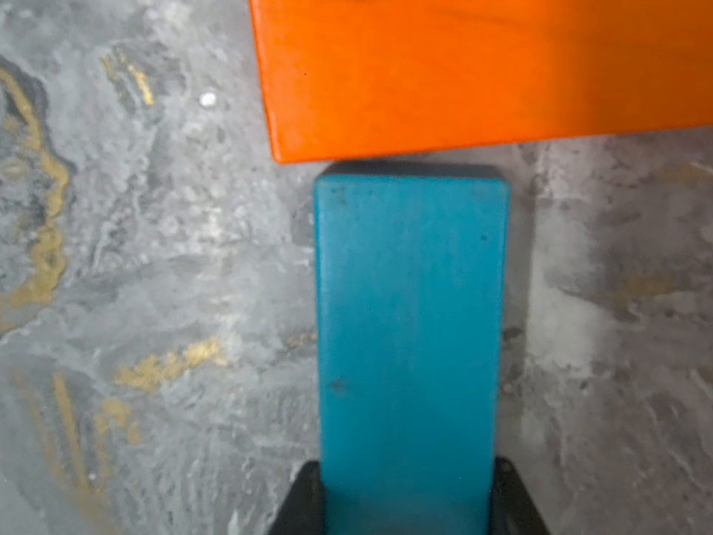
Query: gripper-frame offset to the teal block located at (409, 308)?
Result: 0.1 cm left / 3.9 cm up / 0.2 cm forward
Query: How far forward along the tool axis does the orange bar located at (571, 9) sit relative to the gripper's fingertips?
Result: 0.9 cm
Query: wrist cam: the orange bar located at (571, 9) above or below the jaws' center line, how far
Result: 8.0 cm up
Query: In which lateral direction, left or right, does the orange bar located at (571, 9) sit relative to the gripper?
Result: right
